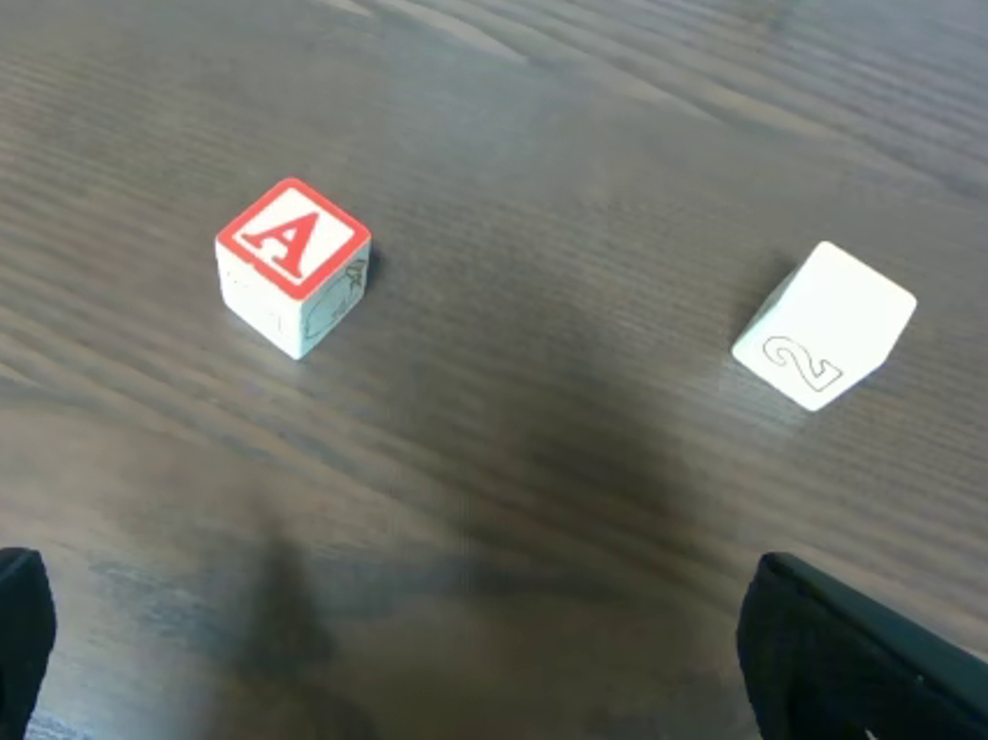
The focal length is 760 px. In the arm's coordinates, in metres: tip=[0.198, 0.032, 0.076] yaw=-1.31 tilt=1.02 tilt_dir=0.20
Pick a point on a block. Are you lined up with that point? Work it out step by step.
Block: pixel (295, 267)
Spot straight below the gripper: (340, 679)
Gap right in the image ≈ -0.018 m
Gap up in the image ≈ 0.091 m
Image right, in the arm's axes = (cos(yaw), sin(yaw)) = (cos(-1.31), sin(-1.31)) = (0.258, -0.966)
Image up, in the arm's axes = (-sin(yaw), cos(yaw)) = (0.966, 0.258)
Move = gap right × image right + gap up × image up = -0.018 × (0.258, -0.966) + 0.091 × (0.966, 0.258) = (0.083, 0.041) m
Target = tip + move = (0.198, 0.032) + (0.083, 0.041) = (0.281, 0.073) m
Length of the move = √(0.083² + 0.041²) = 0.093 m
Lined up (within 0.02 m)? 0.093 ≥ 0.02, so no
